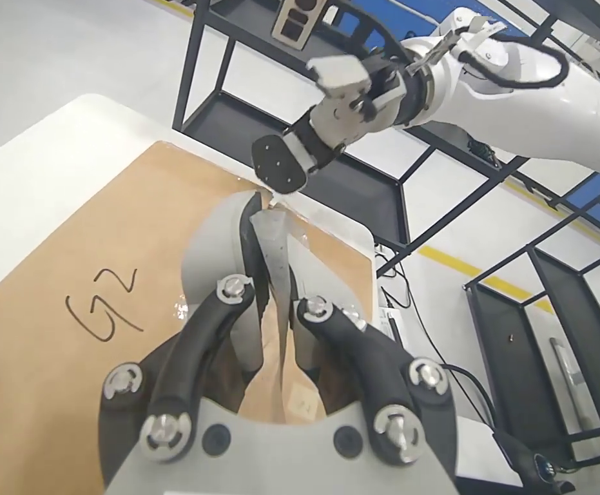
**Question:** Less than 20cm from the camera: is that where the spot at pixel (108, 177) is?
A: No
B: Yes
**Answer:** A

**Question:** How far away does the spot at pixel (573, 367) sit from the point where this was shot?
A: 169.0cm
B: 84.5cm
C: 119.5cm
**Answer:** A

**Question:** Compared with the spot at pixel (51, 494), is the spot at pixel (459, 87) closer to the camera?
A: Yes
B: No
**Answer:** B

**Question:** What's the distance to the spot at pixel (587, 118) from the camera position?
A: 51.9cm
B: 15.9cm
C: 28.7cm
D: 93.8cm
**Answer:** C

